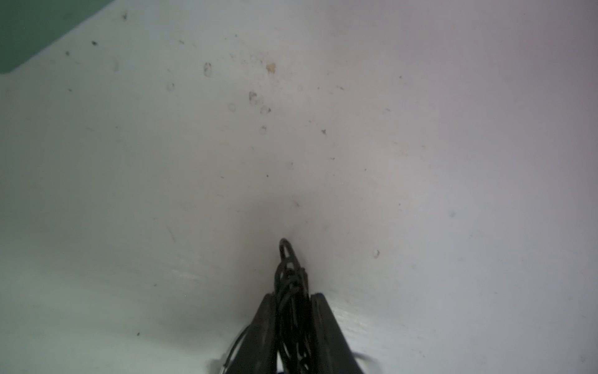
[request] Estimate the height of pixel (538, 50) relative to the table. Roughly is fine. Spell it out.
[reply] zero centimetres
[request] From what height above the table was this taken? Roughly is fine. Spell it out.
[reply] ten centimetres
